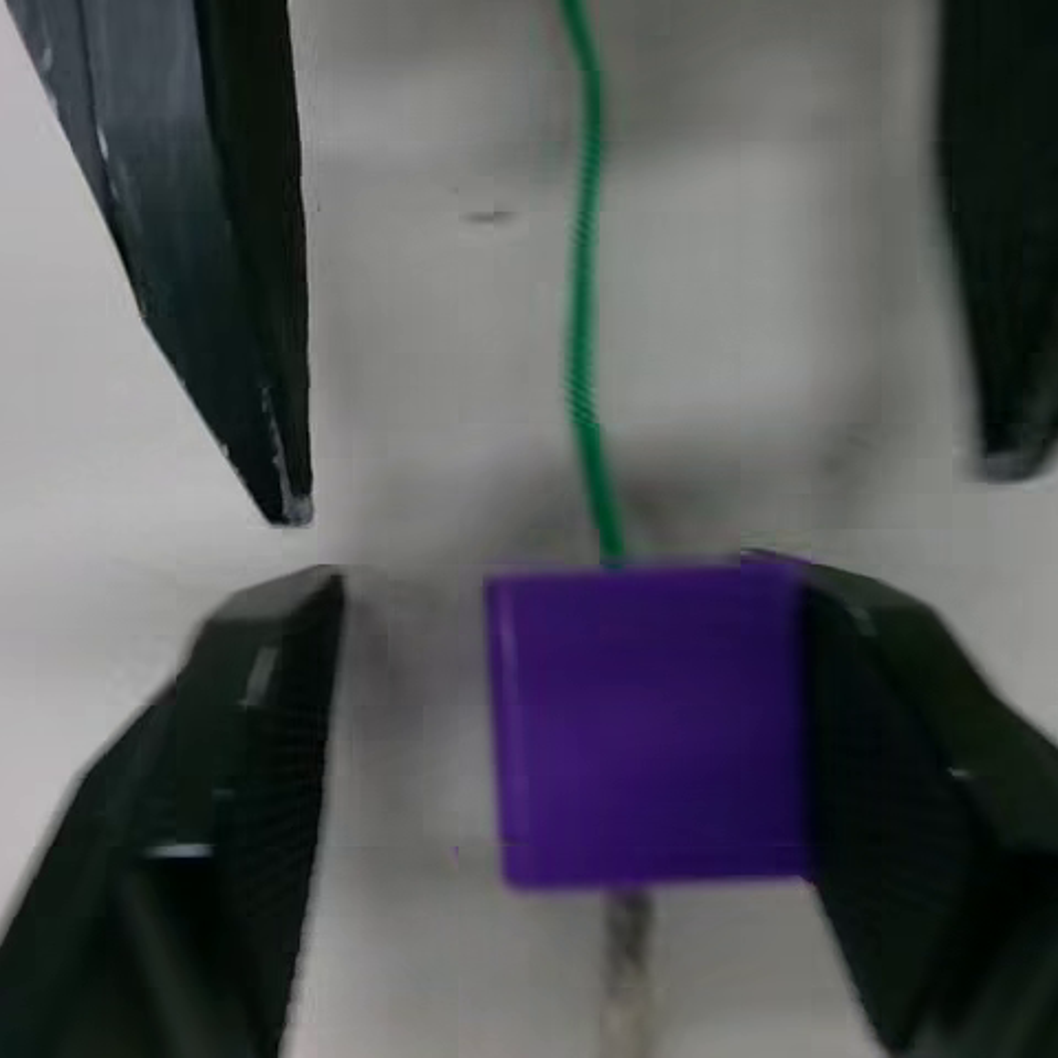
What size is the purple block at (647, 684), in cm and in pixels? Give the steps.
Real span ~ 2.9 cm
Opposite edges: (641, 569), (659, 882)
Apparent span = sqrt((659 - 641)**2 + (882 - 569)**2) = 314 px
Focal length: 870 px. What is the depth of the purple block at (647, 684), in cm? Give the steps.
Depth = focal length * real span / apparent span = 870 * 2.9 / 314 = 8.0 cm
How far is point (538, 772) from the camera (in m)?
0.08
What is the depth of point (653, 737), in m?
0.08
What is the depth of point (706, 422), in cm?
10.4
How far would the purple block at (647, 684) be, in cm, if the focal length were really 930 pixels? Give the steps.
Depth = focal length * real span / apparent span = 930 * 2.9 / 314 = 8.6 cm
